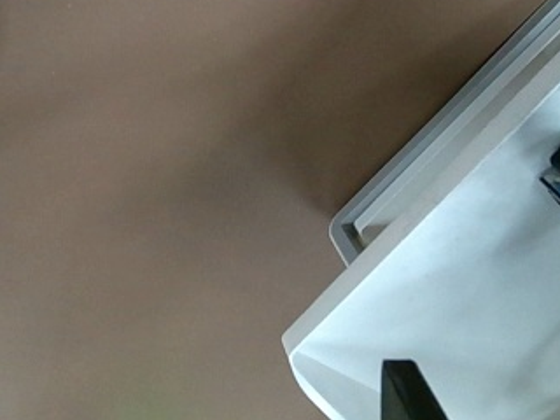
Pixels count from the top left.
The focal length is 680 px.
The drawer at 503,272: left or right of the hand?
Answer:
right
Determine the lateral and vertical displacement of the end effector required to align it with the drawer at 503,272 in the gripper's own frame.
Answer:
right by 15.6 cm; down by 3.4 cm
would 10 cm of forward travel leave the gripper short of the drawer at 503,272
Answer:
yes
